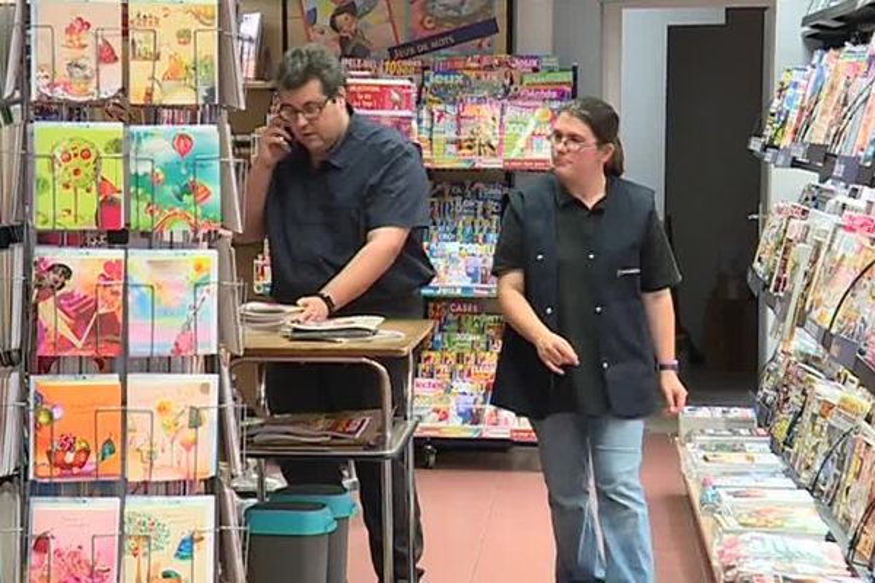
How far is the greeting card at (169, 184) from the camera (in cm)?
441.8
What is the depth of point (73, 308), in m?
4.399
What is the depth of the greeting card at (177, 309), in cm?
442.1
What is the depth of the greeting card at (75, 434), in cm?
441.5
